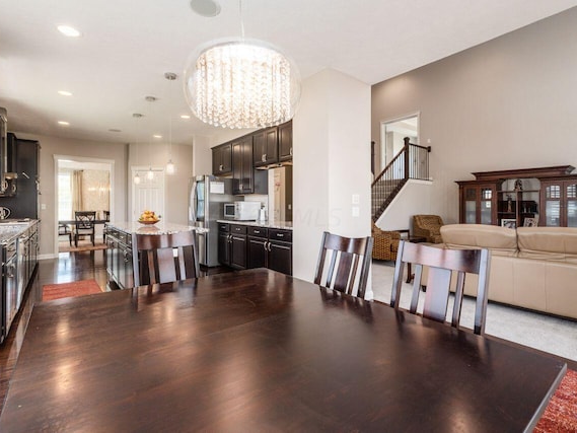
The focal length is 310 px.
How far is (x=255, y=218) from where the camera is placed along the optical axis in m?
5.70

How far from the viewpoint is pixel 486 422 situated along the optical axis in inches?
27.1

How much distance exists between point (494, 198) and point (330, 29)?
6.43 metres

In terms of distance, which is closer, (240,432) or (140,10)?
(240,432)

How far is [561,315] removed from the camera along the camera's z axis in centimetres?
311

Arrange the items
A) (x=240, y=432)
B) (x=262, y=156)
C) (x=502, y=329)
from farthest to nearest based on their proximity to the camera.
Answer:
(x=262, y=156) > (x=502, y=329) > (x=240, y=432)

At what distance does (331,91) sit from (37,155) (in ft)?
19.2

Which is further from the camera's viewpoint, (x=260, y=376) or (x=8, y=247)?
(x=8, y=247)

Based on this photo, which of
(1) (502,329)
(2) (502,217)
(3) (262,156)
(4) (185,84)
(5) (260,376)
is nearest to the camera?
(5) (260,376)

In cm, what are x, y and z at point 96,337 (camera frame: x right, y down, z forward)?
(-67, 42, 106)

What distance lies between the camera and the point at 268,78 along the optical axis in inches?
65.5

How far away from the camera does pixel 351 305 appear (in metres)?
1.45

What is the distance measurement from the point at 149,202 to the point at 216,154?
228cm

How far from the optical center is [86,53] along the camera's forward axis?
3.05 m

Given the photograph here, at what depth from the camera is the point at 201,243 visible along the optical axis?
5.76 m

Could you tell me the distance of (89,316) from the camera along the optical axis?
4.07ft

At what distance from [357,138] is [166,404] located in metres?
3.50

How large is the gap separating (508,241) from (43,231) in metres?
8.16

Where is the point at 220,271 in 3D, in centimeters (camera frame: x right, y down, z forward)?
(-121, 96, 546)

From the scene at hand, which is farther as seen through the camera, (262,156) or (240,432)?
(262,156)

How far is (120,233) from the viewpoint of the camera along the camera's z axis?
3847mm

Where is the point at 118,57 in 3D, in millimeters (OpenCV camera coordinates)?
(-1753, -1634, 3140)

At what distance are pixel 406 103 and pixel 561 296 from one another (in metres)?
7.64
